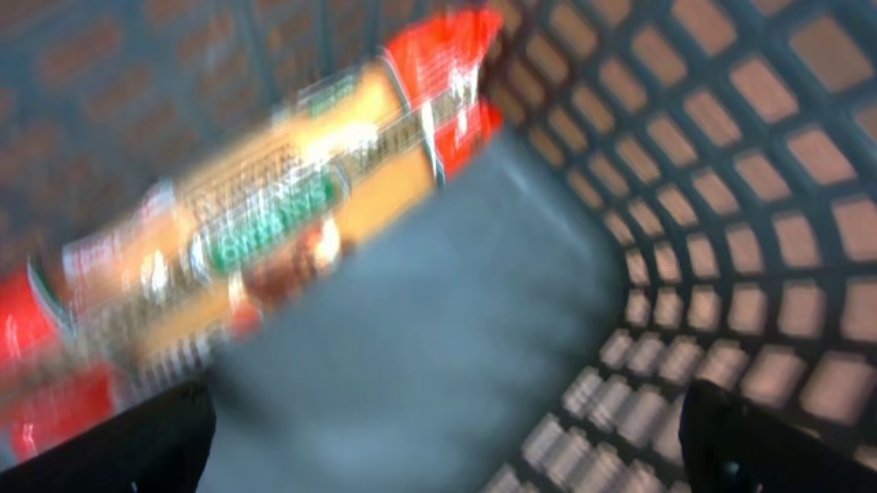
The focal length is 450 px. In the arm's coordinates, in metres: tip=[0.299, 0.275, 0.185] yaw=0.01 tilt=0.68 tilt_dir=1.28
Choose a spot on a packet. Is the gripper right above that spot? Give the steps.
Packet: pixel (276, 221)
Where the gripper would land: (369, 359)
Offset right in the picture ≈ -0.050 m
Offset up in the picture ≈ 0.067 m
Picture right, in the arm's axes = (cos(yaw), sin(yaw)) = (cos(0.01), sin(0.01)) = (1.000, 0.010)
Picture up, in the arm's axes = (-sin(yaw), cos(yaw)) = (-0.010, 1.000)
Move = offset right × picture right + offset up × picture up = -0.050 × (1.000, 0.010) + 0.067 × (-0.010, 1.000) = (-0.051, 0.067) m
Goal = tip + move = (0.299, 0.275) + (-0.051, 0.067) = (0.248, 0.342) m
Distance to move = √((-0.051)² + 0.067²) = 0.084 m
Lined up (within 0.02 m)? 0.084 ≥ 0.02, so no
